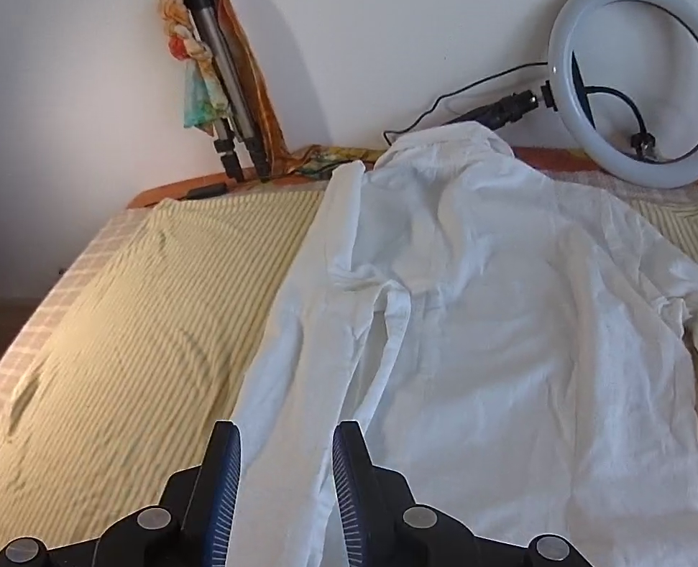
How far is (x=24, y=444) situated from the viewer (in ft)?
1.08

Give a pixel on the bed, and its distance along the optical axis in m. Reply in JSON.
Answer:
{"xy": [123, 332], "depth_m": 0.419}

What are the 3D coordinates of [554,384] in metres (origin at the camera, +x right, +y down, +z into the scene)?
(0.136, 0.063, 0.258)

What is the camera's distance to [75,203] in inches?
30.92

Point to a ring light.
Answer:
(644, 84)

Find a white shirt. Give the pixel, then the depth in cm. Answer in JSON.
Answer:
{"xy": [497, 346], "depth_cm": 29.5}

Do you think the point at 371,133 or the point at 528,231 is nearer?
the point at 528,231

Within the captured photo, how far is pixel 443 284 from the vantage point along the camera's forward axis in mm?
356

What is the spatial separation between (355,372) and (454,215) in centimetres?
19.5

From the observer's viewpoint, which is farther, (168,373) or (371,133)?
(371,133)

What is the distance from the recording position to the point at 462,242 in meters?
0.38

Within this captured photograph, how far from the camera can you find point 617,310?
27.9cm

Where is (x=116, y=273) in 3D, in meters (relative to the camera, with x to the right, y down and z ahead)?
(-0.298, -0.017, 0.510)

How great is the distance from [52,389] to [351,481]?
0.43 meters

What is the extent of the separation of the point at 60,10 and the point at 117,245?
401 millimetres

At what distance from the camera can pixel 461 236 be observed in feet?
1.27

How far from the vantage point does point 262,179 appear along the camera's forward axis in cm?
58.8

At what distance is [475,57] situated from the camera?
1.516 ft

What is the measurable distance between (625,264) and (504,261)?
10.9 cm
